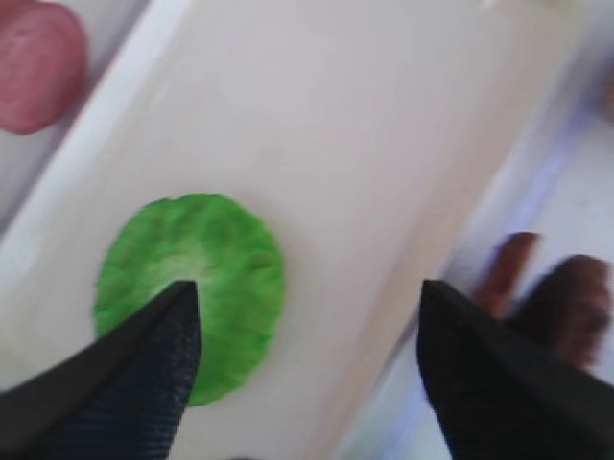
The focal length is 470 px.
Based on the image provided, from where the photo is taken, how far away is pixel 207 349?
0.249 m

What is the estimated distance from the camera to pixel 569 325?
178 millimetres

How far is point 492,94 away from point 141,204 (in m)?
0.232

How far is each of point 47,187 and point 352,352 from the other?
0.732 ft

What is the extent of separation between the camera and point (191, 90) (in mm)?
318

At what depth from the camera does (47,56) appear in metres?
0.293

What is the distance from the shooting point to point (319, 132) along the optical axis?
29.7 cm

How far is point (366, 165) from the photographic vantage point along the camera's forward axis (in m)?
0.289

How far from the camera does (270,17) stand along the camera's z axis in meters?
0.314

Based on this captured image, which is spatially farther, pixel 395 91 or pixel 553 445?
pixel 395 91

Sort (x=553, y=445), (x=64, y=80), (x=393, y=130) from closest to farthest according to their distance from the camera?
(x=553, y=445) < (x=393, y=130) < (x=64, y=80)

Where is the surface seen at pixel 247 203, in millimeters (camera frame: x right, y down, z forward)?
(-40, -8, 300)

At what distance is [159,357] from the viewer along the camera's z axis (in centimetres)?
9.3

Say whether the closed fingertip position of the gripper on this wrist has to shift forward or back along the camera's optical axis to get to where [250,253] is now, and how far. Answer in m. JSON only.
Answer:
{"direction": "forward", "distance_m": 0.135}

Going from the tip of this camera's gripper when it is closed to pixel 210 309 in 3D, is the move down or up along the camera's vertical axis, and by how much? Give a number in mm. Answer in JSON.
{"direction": "down", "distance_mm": 25}

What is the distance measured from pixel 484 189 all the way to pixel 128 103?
241mm

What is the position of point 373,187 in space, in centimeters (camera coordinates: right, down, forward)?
(3.9, -1.7, 28.6)

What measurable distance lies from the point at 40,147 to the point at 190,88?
4.61 inches

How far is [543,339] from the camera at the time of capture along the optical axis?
193mm

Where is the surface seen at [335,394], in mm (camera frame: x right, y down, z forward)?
(15, 105, 276)

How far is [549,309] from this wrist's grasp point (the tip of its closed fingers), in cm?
13.2

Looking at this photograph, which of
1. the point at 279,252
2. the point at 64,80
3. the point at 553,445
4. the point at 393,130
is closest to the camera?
the point at 553,445

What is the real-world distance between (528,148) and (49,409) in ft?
0.891

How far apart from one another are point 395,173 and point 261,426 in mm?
172

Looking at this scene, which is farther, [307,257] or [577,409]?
[307,257]

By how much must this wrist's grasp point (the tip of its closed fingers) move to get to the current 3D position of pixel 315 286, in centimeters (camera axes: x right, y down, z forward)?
(0.4, 1.8, 16.3)

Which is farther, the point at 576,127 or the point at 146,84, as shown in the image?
the point at 146,84
